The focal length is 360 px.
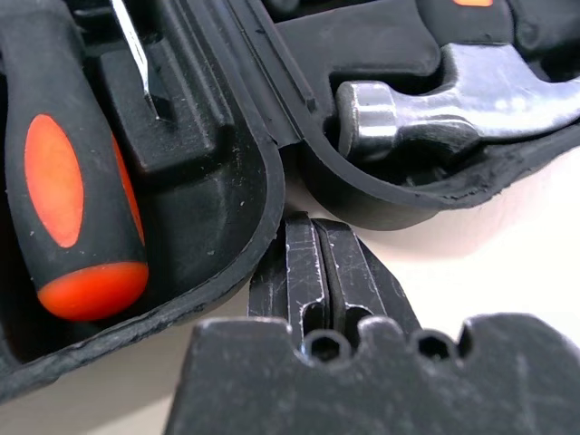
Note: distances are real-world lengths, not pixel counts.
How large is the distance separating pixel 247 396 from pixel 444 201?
67 mm

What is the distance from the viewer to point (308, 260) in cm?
7.2

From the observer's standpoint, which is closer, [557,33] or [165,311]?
[165,311]

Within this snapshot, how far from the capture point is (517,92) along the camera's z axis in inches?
4.22

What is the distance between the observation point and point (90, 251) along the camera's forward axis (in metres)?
0.076

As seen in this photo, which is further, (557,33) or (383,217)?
(557,33)

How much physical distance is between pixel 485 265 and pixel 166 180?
0.329ft

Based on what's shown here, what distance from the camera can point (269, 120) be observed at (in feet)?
0.307

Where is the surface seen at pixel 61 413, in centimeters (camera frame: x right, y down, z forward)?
(-5.3, 4.7, 8.4)

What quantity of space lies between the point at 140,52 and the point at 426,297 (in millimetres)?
110

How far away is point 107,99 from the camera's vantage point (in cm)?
10.3

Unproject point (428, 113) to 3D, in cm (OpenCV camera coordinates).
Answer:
(4.0, -2.8, 10.1)

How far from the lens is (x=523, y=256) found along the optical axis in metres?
0.113

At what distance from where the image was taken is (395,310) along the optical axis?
6.2 centimetres

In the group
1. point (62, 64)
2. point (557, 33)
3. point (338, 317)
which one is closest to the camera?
point (338, 317)

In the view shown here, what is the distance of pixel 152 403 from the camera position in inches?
3.40

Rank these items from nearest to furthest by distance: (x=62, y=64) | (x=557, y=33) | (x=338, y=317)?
1. (x=338, y=317)
2. (x=62, y=64)
3. (x=557, y=33)

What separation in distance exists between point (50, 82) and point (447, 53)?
115 millimetres

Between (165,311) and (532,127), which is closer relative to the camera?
(165,311)

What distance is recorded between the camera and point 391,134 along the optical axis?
3.89 inches

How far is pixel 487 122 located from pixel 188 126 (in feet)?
0.281

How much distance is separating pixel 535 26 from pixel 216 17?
0.109m

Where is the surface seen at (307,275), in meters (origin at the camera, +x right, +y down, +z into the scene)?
(0.004, 0.012, 0.068)
